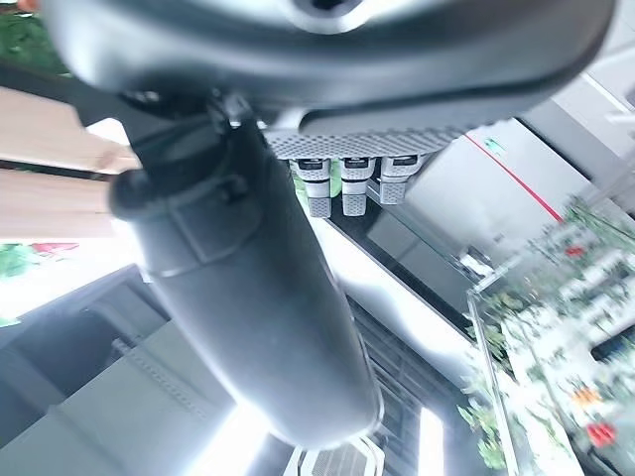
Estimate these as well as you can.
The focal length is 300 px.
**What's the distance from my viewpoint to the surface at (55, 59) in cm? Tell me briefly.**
30.6 cm from the camera.

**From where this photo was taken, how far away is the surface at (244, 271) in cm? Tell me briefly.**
Roughly 6.0 cm.

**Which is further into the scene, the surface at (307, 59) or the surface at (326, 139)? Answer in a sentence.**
My answer is the surface at (326, 139).

